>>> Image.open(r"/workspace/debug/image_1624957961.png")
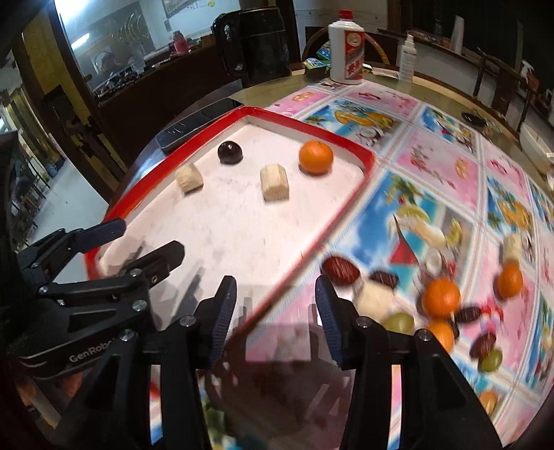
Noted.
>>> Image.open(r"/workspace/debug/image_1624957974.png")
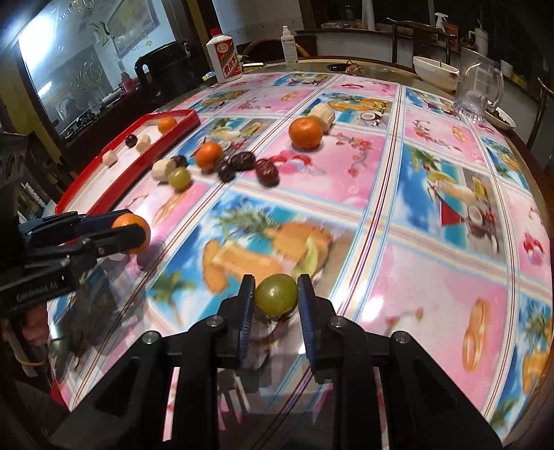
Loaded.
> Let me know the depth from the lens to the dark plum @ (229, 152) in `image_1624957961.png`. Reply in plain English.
Close to 231 mm.
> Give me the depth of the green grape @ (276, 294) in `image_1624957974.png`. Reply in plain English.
The camera is 112 mm from the green grape @ (276, 294) in `image_1624957974.png`.
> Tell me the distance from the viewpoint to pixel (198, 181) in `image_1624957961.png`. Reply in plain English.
223 mm, roughly.
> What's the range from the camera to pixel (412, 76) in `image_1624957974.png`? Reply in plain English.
The depth is 431 mm.
